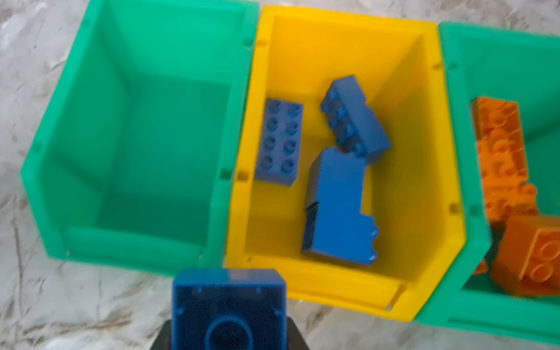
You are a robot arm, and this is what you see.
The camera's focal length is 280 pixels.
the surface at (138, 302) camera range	7.7 inches
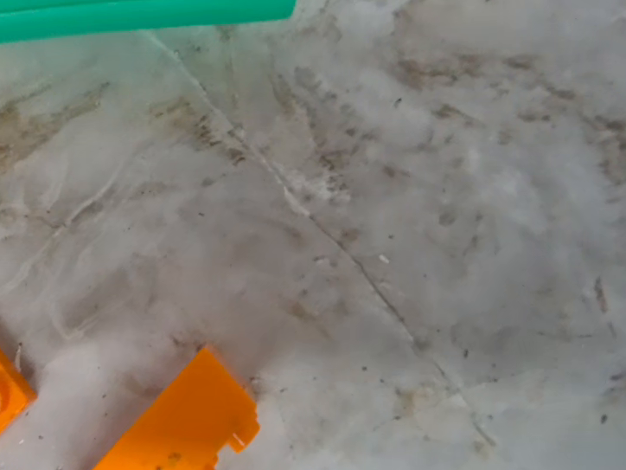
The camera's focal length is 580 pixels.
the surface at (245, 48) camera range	7.5 inches
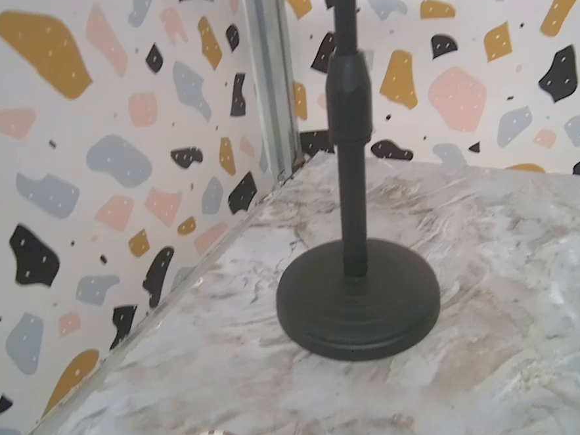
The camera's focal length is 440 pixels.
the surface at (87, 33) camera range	13.8 inches
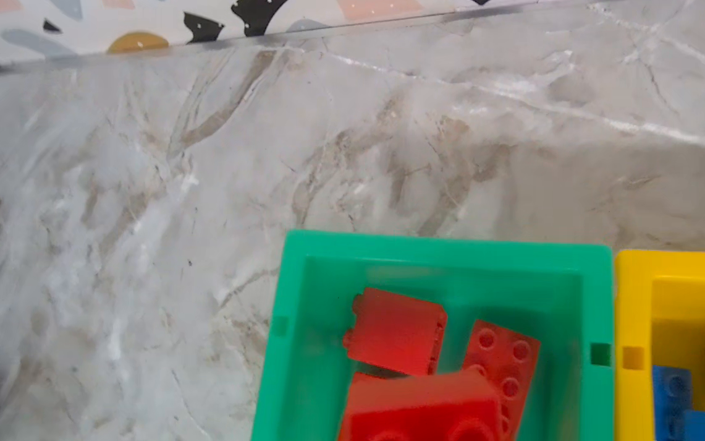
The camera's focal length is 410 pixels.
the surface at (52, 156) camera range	13.1 inches
